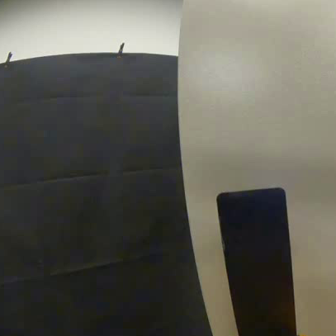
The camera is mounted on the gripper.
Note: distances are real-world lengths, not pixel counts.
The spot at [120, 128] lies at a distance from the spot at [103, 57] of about 43.0 cm.
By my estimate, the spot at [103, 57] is 113.1 cm from the camera.
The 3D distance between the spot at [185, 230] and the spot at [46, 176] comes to 59.5 cm.
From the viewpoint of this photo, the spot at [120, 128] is 107.2 cm away.
